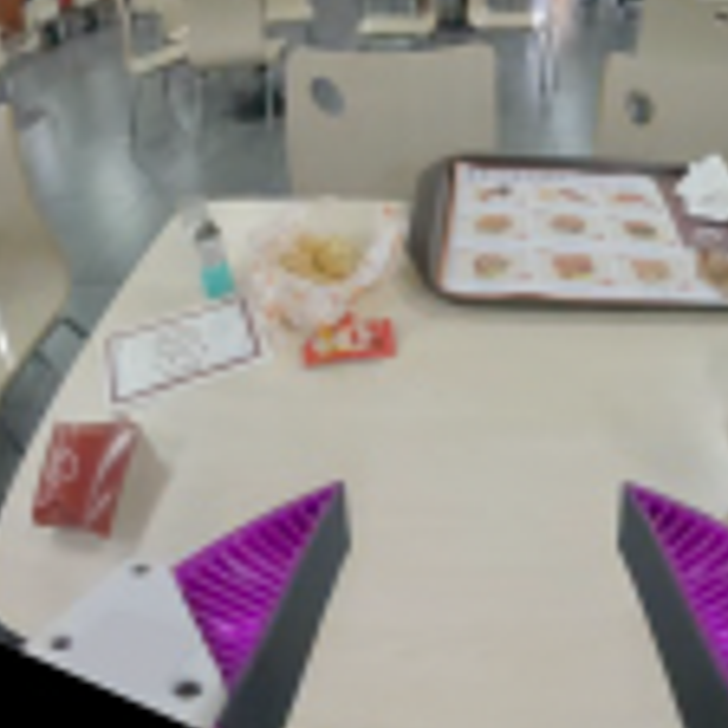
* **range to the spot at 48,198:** 236.6 centimetres
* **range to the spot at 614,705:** 28.3 centimetres
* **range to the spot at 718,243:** 56.4 centimetres
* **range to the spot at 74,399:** 51.8 centimetres
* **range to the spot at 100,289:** 182.9 centimetres
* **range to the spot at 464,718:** 29.7 centimetres
